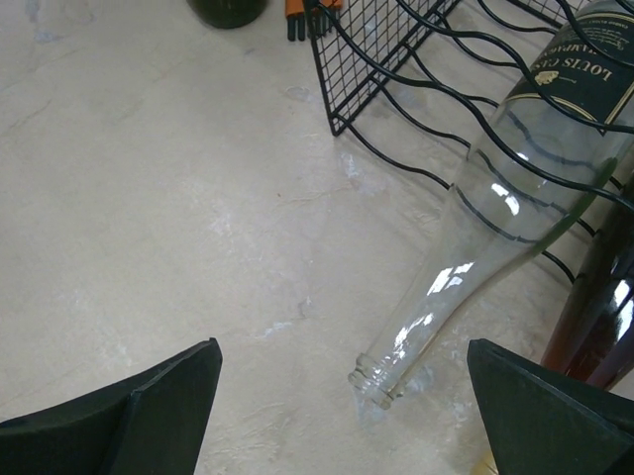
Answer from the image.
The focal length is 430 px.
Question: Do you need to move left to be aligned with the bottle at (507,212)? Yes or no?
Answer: no

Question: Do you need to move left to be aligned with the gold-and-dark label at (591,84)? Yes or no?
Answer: no

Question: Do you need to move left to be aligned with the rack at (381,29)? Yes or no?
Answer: no

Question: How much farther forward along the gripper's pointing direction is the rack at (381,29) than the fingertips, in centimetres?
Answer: 31.4 centimetres

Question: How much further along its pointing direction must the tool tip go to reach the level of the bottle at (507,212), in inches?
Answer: 4.3 inches

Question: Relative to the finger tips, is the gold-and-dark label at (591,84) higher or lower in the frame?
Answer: higher

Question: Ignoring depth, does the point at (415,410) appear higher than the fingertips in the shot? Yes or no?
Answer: no

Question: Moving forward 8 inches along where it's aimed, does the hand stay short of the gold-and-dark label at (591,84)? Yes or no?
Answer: no

